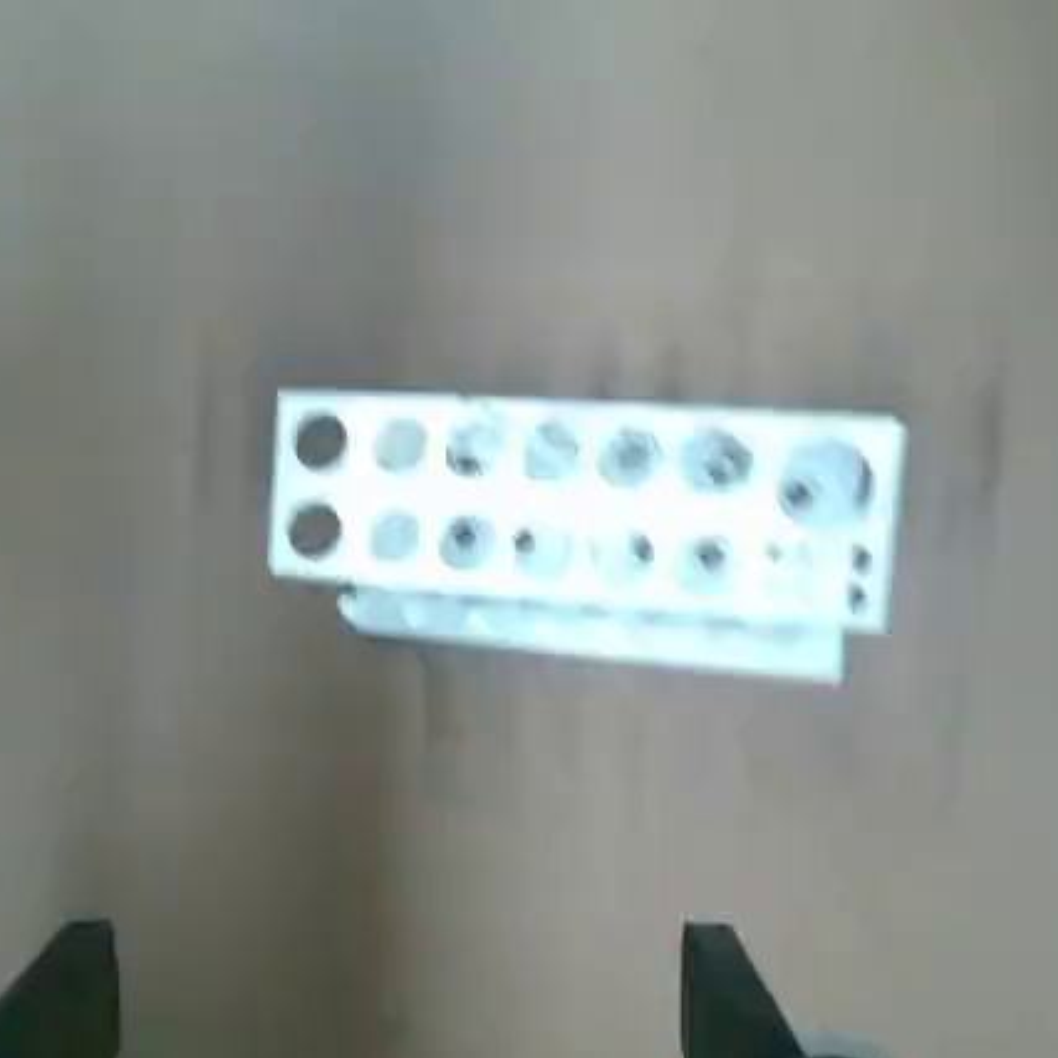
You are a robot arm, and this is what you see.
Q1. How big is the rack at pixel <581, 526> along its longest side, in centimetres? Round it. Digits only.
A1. 22

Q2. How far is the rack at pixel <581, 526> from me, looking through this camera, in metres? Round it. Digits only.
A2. 0.34

